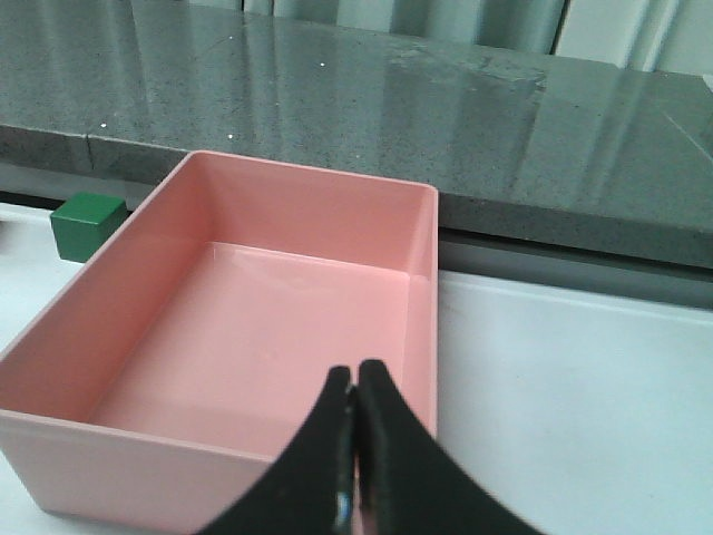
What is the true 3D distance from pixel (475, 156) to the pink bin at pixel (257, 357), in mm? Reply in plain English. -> Around 333 mm, point to point.
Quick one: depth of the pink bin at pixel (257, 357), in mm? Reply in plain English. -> I'd estimate 452 mm.
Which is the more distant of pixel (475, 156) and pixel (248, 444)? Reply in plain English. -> Pixel (475, 156) is deeper.
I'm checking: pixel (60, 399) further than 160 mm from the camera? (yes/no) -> yes
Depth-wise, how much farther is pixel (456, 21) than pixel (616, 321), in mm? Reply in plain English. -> I'd say 512 mm.
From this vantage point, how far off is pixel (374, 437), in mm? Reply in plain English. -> About 84 mm.
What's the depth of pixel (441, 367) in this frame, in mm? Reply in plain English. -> Depth: 473 mm.
